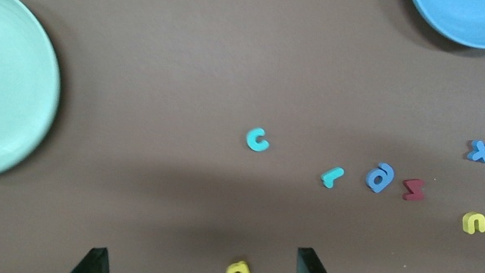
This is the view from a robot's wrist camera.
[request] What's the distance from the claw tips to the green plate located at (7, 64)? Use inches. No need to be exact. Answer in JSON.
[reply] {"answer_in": 12}
